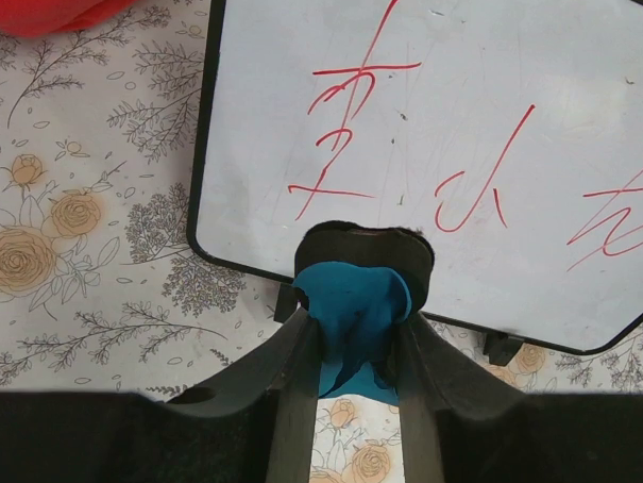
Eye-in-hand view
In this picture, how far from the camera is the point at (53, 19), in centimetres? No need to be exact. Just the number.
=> 28
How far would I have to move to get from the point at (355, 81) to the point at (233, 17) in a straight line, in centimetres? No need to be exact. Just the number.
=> 6
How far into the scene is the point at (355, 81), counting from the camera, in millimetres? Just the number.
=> 204
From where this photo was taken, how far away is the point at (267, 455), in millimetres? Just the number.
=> 62
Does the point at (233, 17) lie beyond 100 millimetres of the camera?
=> Yes.
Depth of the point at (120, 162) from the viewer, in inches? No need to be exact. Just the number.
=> 12
